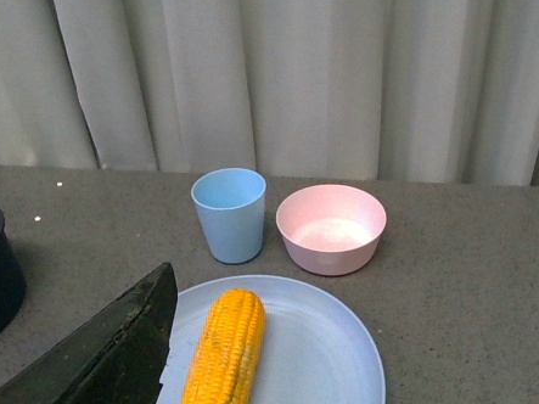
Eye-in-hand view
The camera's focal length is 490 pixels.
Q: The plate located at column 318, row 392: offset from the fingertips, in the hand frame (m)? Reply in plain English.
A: To get to the plate located at column 318, row 392: 0.014 m left, 0.283 m down and 0.170 m forward.
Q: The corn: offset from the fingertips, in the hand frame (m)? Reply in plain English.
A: To get to the corn: 0.085 m left, 0.239 m down and 0.135 m forward.
